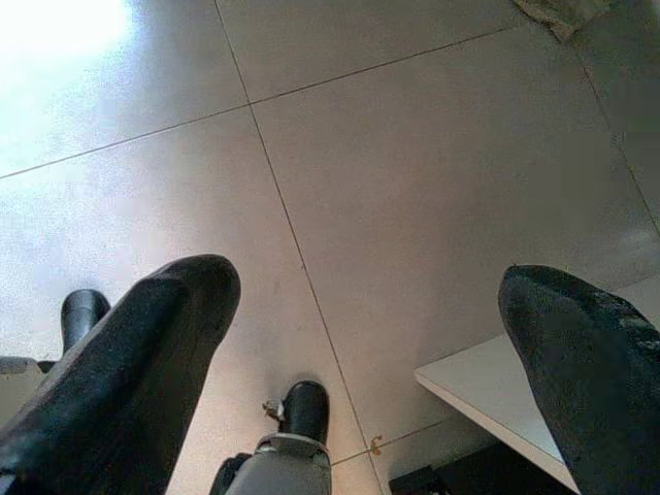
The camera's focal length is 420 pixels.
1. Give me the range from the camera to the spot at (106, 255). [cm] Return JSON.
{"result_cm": 61.9}
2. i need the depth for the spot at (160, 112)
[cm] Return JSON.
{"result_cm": 64.6}
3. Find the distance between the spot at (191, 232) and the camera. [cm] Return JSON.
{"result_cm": 62.7}
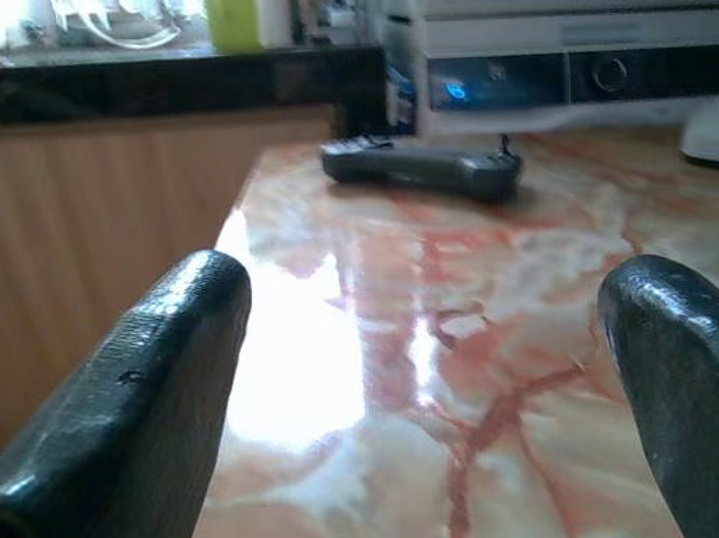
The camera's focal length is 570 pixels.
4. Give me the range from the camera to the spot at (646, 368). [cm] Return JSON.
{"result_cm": 8.5}
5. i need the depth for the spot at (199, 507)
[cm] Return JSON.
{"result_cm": 8.2}
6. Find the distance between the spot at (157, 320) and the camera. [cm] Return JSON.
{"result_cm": 7.7}
